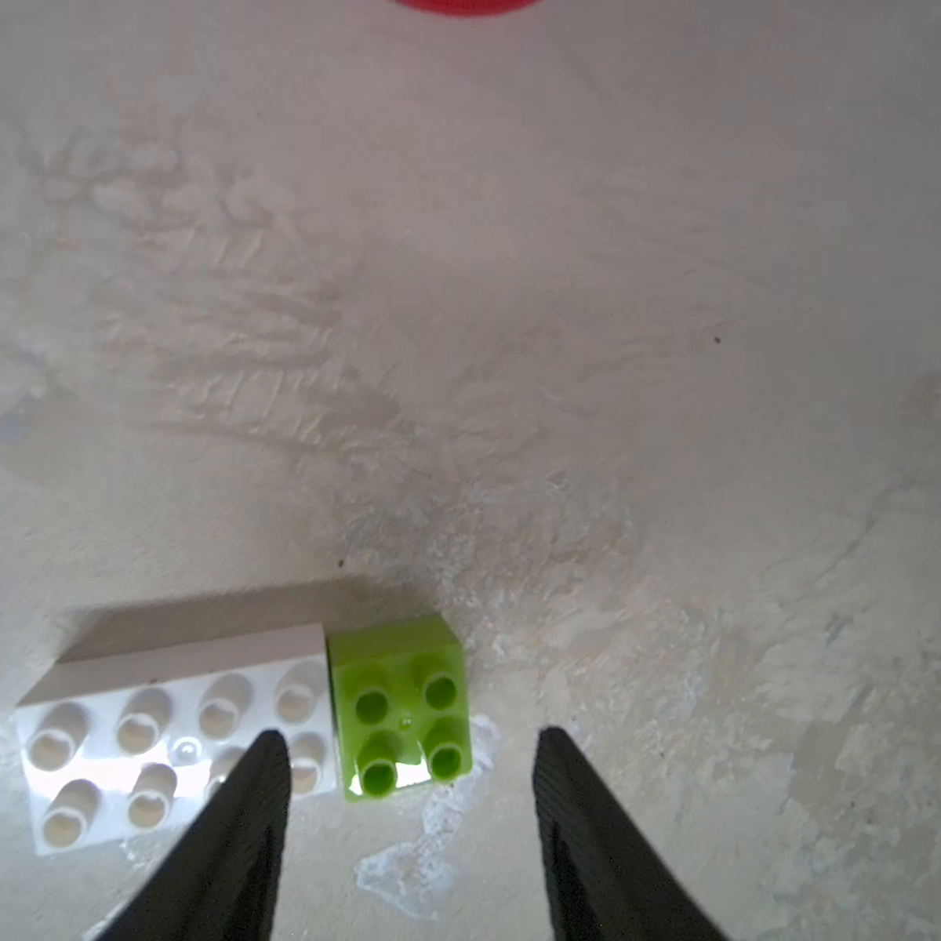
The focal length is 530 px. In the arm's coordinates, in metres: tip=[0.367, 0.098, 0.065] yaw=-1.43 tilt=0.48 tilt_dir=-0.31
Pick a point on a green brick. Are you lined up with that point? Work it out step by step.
Green brick: at (397, 677)
Where the gripper would land: (388, 693)
Error right in the picture: about 0.002 m
Error up in the picture: about 0.003 m
Picture right, in the arm's axes = (cos(yaw), sin(yaw)) = (cos(-1.43), sin(-1.43)) = (0.140, -0.990)
Picture up, in the arm's axes = (-sin(yaw), cos(yaw)) = (0.990, 0.140)
Move = error right * picture right + error up * picture up = 0.002 * (0.140, -0.990) + 0.003 * (0.990, 0.140) = (0.003, -0.002) m
Target = tip + move = (0.367, 0.098) + (0.003, -0.002) = (0.370, 0.096) m
Length of the move = sqrt(0.003^2 + (-0.002)^2) = 0.004 m
Lined up (within 0.02 m)? 0.004 < 0.02, so yes
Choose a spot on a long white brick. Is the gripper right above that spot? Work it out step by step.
Long white brick: at (156, 734)
Where the gripper would land: (388, 693)
Error right in the picture: about -0.050 m
Error up in the picture: about -0.005 m
Picture right, in the arm's axes = (cos(yaw), sin(yaw)) = (cos(-1.43), sin(-1.43)) = (0.140, -0.990)
Picture up, in the arm's axes = (-sin(yaw), cos(yaw)) = (0.990, 0.140)
Move = error right * picture right + error up * picture up = -0.050 * (0.140, -0.990) + (-0.005) * (0.990, 0.140) = (-0.012, 0.049) m
Target = tip + move = (0.367, 0.098) + (-0.012, 0.049) = (0.355, 0.147) m
Length of the move = sqrt((-0.012)^2 + 0.049^2) = 0.050 m
Lined up (within 0.02 m)? 0.050 >= 0.02, so no
